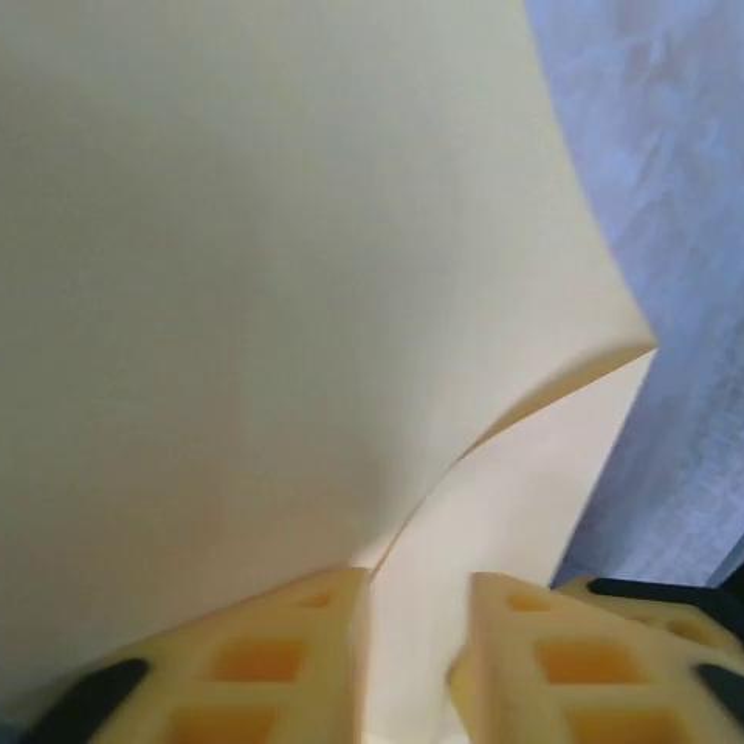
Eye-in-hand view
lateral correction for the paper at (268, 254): left
